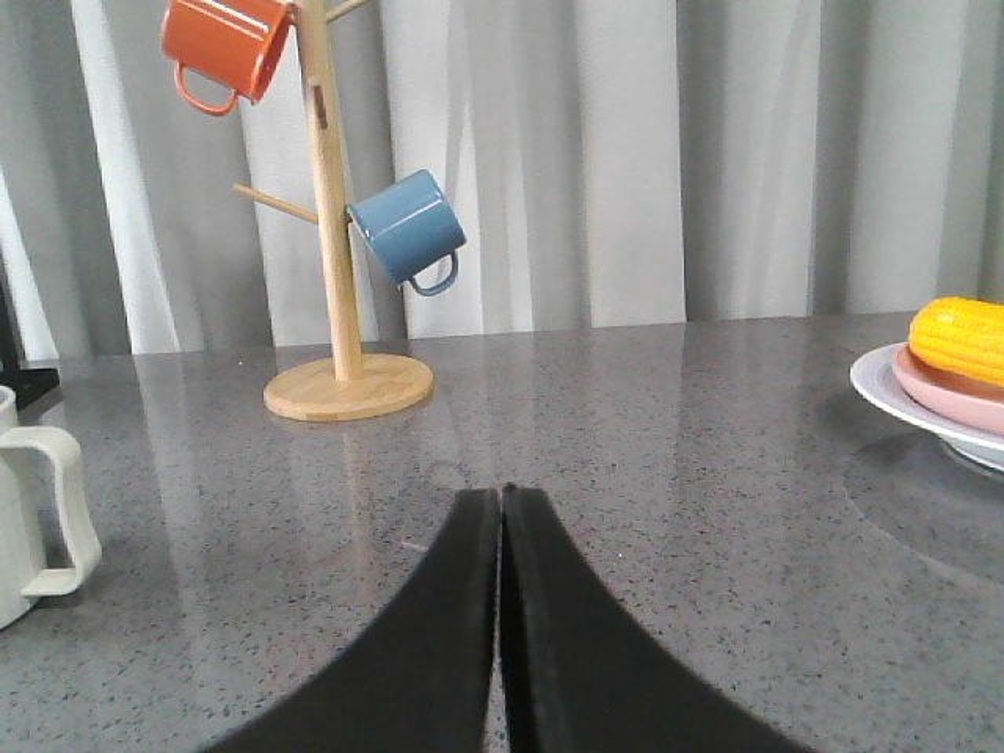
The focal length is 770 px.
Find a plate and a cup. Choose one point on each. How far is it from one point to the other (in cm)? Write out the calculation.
Plate: pixel (873, 377), depth ≈ 49.9 cm
Cup: pixel (231, 40), depth ≈ 51.3 cm
Gap in the image plane ≈ 47.1 cm
Depth gap = 51.3 - 49.9 = 1.4 cm
Distance = √(gap in the image plane² + depth gap²) = √(47.1² + 1.4²) = 47.1 cm
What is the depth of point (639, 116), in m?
0.724
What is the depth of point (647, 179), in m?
0.741
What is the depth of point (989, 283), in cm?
80.6
